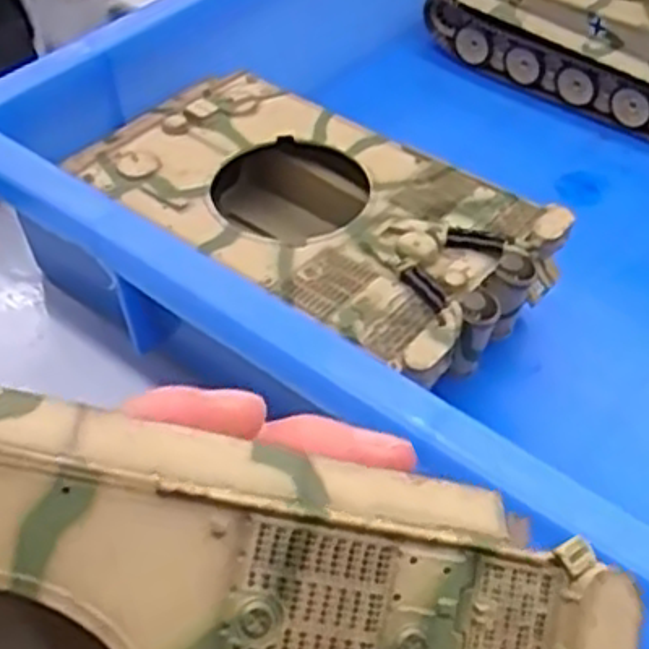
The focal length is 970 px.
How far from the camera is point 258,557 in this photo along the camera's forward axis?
134 millimetres

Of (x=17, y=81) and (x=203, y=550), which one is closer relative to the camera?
(x=203, y=550)

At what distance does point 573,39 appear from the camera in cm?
44.5

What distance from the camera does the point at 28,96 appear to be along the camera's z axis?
35.6 cm

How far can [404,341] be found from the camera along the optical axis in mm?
283

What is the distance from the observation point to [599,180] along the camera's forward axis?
0.429 metres

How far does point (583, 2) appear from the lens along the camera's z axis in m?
0.441

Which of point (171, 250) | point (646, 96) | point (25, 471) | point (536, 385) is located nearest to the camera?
point (25, 471)

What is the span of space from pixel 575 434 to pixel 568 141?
0.178m

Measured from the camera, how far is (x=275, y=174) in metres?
0.397

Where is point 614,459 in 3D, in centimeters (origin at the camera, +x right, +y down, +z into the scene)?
(9.7, 4.5, 32.3)

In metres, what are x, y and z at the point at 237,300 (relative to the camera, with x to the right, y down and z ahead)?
(-0.024, -0.007, 0.274)

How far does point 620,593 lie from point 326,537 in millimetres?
44

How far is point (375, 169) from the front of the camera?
1.140 ft

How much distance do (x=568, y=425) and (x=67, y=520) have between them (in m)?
0.233

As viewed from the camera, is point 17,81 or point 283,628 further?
point 17,81

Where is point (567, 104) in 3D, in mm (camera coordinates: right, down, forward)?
(120, -108, 466)

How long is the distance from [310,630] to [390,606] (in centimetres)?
1.2

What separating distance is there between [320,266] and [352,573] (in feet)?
0.591

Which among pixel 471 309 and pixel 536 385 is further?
pixel 536 385

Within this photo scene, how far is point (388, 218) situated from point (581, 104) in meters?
0.185

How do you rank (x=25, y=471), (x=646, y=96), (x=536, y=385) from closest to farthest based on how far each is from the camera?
1. (x=25, y=471)
2. (x=536, y=385)
3. (x=646, y=96)

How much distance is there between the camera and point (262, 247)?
0.315m
